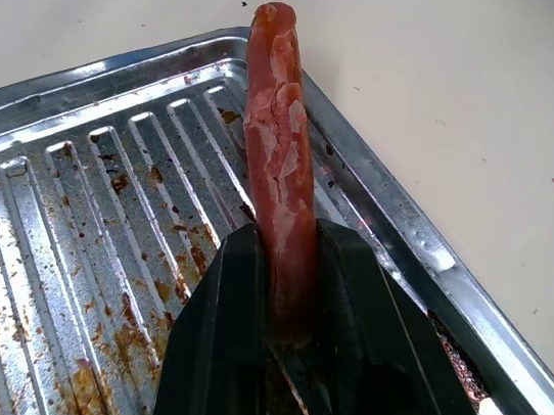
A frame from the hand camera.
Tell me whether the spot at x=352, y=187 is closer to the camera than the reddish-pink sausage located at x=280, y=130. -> no
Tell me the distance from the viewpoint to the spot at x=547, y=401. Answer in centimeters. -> around 8.5 centimeters
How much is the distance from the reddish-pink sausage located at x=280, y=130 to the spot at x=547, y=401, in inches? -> around 3.2 inches
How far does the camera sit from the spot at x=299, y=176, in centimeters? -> around 9.3 centimeters
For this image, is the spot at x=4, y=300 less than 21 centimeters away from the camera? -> yes
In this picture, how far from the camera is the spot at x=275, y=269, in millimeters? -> around 87 millimeters
